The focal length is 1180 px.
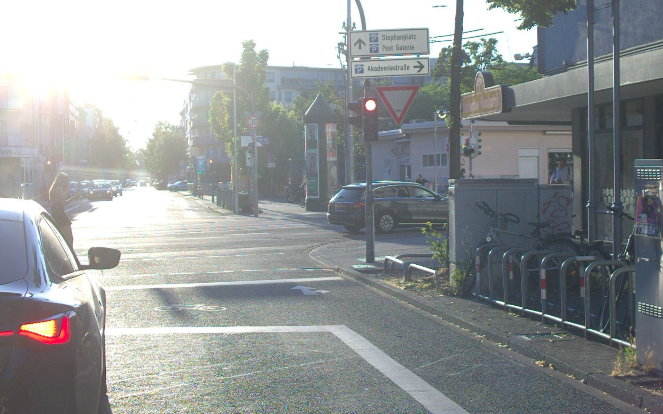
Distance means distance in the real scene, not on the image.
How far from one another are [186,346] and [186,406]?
3.04m

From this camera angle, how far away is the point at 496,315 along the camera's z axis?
13.2m

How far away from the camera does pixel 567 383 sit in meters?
9.28

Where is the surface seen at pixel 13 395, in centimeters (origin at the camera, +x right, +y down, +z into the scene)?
(-124, 75, 464)

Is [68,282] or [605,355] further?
[605,355]

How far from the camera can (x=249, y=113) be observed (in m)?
59.0

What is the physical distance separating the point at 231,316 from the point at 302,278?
548cm

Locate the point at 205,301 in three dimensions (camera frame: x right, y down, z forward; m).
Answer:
(-1.62, 1.28, 15.50)

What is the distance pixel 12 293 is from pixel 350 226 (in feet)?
91.2

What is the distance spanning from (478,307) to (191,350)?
4.30 meters

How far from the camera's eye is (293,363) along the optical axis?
33.6 feet

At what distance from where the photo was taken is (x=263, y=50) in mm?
59233

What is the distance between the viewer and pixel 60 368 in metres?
4.85

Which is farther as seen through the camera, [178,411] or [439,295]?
[439,295]

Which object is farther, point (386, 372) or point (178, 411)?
point (386, 372)

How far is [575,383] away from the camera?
9340 mm

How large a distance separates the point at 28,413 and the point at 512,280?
30.2 ft

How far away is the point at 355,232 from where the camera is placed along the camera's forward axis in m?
33.9

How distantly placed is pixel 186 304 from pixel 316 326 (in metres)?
2.60

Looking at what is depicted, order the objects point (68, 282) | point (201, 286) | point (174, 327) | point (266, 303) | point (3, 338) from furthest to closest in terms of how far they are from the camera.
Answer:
point (201, 286) → point (266, 303) → point (174, 327) → point (68, 282) → point (3, 338)

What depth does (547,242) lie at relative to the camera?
1506cm

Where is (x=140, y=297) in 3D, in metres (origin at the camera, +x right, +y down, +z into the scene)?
(-2.52, 1.26, 15.80)

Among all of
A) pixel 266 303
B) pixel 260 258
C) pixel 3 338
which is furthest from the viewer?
pixel 260 258
